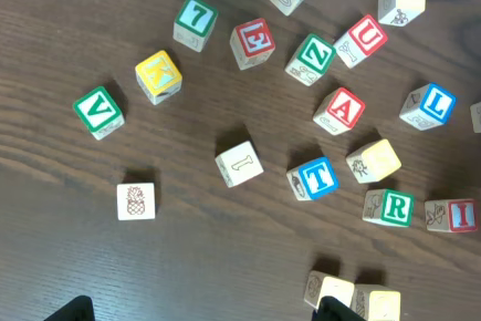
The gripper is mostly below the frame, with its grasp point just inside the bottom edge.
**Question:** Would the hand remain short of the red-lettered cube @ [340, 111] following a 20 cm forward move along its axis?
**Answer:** yes

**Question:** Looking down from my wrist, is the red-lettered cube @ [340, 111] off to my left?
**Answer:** no

